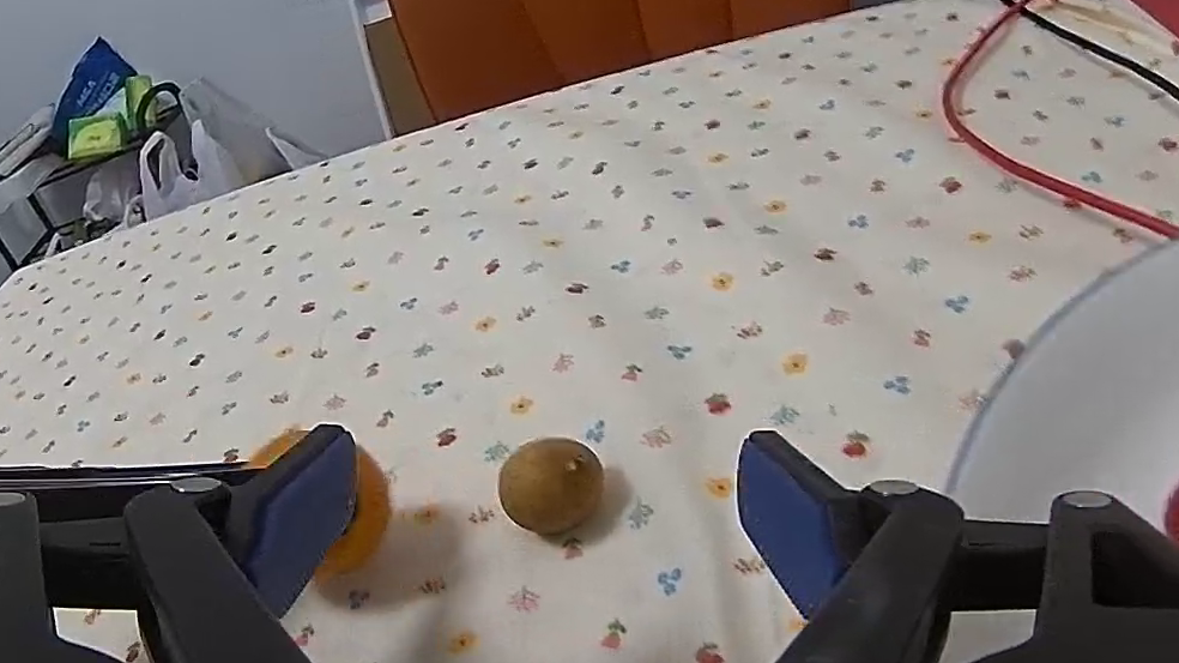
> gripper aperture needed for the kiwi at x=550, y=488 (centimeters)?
About 2.9 centimeters, judging by the image.
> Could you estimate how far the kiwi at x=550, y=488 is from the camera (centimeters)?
Around 22.5 centimeters.
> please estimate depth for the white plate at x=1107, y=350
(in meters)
0.176 meters, roughly.
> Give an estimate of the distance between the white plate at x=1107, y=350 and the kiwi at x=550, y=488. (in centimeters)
About 14.3 centimeters, straight-line.
